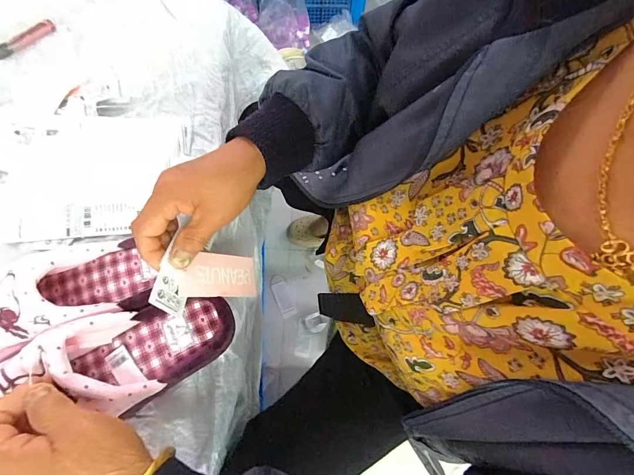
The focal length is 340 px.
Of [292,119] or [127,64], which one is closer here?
[292,119]

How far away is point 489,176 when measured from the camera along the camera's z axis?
18.6 centimetres

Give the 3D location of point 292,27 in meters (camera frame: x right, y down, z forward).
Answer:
(-0.083, -0.713, 1.157)

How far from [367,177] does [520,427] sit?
7.80 inches

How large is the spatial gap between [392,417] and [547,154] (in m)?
0.426

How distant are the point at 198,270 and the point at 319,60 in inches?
9.18

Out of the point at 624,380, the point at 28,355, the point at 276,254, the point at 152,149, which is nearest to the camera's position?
the point at 624,380

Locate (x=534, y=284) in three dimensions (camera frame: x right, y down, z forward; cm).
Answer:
(10.6, 2.3, 16.6)

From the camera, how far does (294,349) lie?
0.848 meters

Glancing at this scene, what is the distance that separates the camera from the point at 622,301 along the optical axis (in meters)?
0.137

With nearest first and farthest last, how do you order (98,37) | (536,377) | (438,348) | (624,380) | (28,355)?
1. (624,380)
2. (536,377)
3. (438,348)
4. (28,355)
5. (98,37)

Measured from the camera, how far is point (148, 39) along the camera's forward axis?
48.7 cm

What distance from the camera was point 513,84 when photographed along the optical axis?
16.8 cm

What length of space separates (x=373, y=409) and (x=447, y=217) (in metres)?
0.373

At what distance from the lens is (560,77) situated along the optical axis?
164mm

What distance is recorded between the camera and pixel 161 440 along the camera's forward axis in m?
0.317

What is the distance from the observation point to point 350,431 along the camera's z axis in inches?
18.62

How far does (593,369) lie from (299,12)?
1300 millimetres

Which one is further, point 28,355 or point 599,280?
point 28,355

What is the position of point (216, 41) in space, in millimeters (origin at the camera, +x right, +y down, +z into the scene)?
(-151, -293, 510)

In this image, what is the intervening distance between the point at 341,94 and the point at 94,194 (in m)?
0.308

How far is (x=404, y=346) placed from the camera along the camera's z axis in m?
0.266
